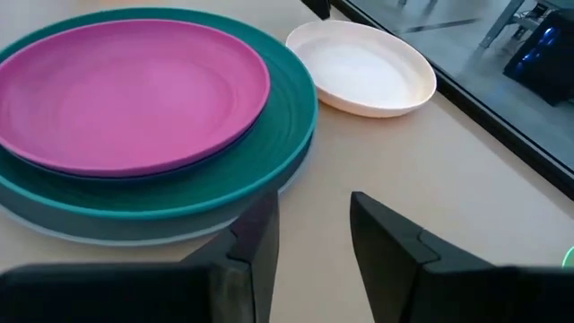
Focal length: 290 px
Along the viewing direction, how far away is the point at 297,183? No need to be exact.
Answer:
245 millimeters or so.
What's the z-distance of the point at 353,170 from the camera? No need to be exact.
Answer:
Roughly 264 millimeters from the viewpoint.
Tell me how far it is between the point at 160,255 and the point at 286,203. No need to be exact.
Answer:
96 millimeters
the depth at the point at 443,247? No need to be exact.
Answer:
65 millimeters, roughly.
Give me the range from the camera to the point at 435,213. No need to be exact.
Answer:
248 millimeters or so.
